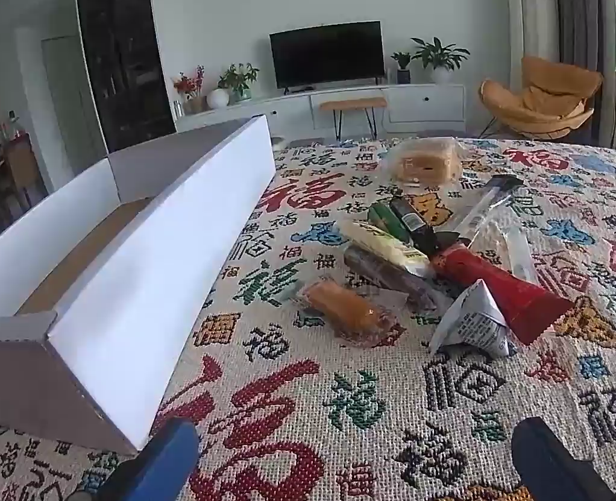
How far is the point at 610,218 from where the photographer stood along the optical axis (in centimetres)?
34.0

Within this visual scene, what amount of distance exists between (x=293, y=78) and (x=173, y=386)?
3.01 meters

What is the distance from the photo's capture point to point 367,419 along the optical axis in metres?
0.19

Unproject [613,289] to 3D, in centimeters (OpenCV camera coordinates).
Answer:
(25.9, 2.2, 23.9)

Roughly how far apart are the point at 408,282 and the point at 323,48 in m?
2.93

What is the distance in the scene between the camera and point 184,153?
573 millimetres

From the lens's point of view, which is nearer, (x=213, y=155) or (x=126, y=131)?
(x=213, y=155)

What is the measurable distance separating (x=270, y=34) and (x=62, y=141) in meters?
2.45

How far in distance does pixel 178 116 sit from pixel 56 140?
1580mm

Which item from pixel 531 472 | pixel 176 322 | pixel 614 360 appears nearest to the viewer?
pixel 531 472

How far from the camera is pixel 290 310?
0.939ft

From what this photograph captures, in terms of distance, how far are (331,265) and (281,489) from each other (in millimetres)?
205

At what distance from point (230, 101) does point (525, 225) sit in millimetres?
3029

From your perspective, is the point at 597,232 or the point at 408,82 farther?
the point at 408,82

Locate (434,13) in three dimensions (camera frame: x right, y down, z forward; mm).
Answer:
(916, -1951, 2416)

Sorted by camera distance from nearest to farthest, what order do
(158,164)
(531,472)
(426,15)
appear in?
1. (531,472)
2. (158,164)
3. (426,15)

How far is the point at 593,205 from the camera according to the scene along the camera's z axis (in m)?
0.36

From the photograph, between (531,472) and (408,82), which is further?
(408,82)

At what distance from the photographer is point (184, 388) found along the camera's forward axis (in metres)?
0.23

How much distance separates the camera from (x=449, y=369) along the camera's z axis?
20.9 cm

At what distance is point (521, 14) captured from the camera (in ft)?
6.82

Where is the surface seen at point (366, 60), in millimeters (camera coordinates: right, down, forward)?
(413, -1542, 2686)

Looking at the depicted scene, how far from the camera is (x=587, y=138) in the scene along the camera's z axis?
200.5cm
